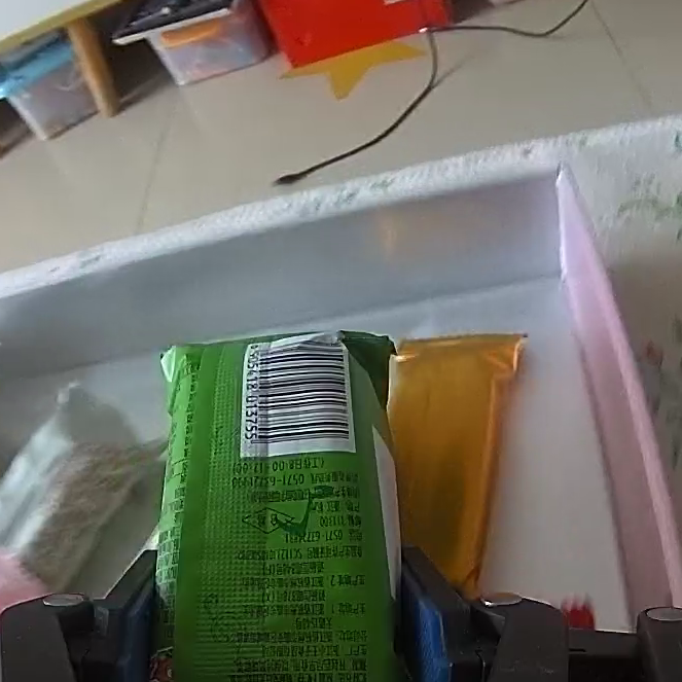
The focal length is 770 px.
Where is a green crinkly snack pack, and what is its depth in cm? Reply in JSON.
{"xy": [272, 494], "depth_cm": 12.1}
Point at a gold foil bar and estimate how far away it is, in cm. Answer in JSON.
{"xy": [450, 434], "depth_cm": 19.8}
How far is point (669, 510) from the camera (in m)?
0.138
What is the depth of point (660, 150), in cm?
24.5
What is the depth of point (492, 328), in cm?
22.8
